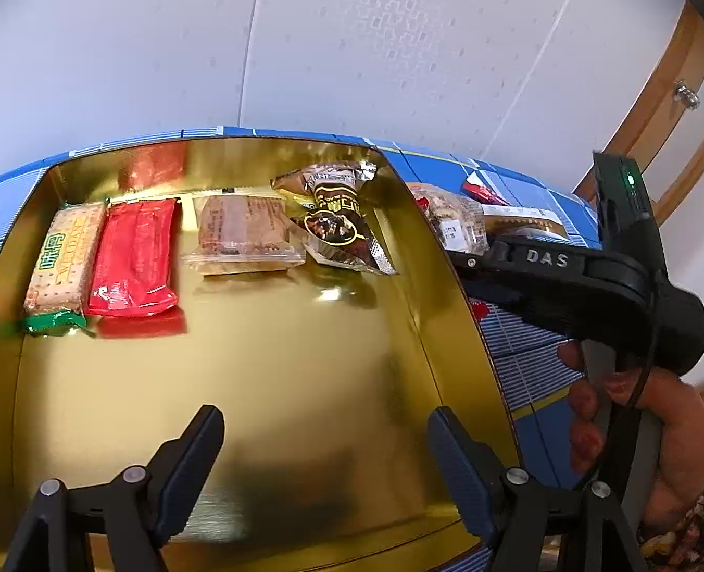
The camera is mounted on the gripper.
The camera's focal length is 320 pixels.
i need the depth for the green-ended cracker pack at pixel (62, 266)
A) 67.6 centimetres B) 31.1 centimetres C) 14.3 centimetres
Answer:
C
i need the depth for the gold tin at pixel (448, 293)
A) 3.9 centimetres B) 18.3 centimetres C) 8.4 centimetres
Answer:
B
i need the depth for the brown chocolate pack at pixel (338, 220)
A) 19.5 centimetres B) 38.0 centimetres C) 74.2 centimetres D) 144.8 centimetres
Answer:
A
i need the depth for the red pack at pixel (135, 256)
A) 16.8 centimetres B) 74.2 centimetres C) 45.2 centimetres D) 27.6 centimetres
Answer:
A
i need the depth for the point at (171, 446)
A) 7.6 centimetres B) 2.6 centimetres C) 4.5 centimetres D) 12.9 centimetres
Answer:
A
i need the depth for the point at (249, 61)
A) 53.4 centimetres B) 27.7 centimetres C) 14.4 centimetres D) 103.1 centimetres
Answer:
B
